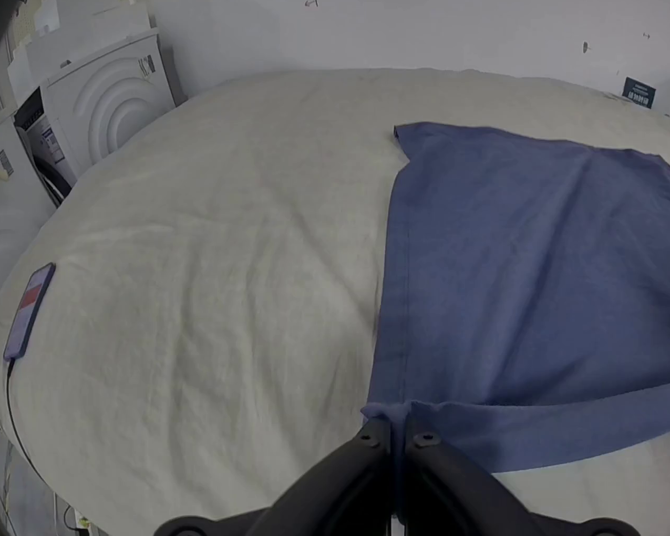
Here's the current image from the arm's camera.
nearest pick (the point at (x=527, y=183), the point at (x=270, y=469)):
the point at (x=270, y=469)
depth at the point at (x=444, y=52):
82.1 cm
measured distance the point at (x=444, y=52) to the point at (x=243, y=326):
108.6 cm
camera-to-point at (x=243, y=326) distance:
22.7 cm
